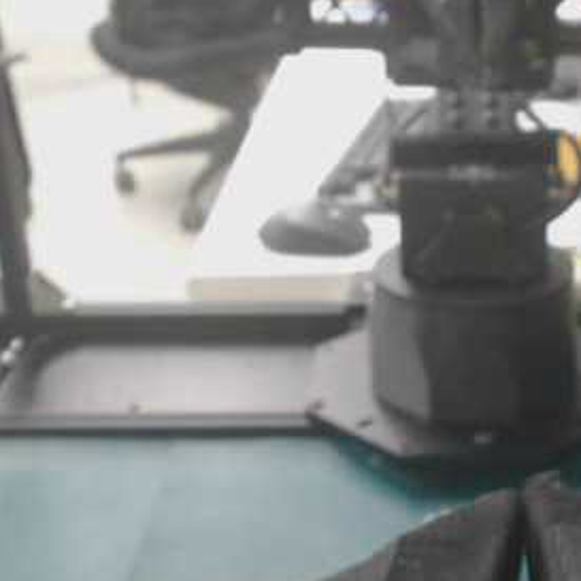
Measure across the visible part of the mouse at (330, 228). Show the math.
True size ≈ 8.7 cm
Edge pixels: (262, 226), (369, 230)
Size in pixels = √((369 − 262)² + (230 − 226)²) = 107 px
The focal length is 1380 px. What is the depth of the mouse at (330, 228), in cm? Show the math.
Depth = focal length × true size / size in pixels = 1380 × 8.7 / 107 = 112.2 cm
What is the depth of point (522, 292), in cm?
71.7
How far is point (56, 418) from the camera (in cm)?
79.2
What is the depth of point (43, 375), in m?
0.850
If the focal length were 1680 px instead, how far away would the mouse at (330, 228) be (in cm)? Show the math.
Depth = focal length × true size / size in pixels = 1680 × 8.7 / 107 = 136.6 cm
